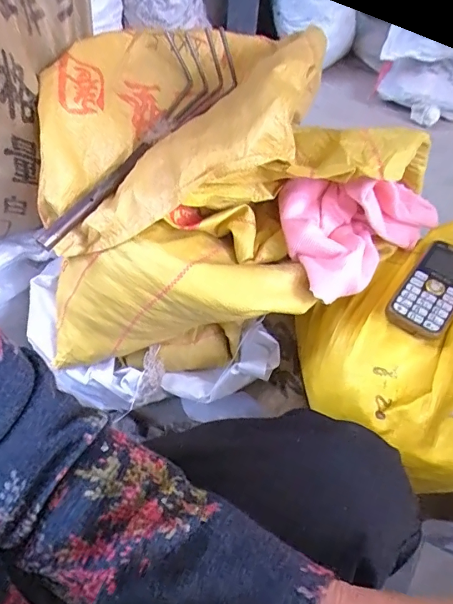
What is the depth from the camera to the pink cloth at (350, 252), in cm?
46.9
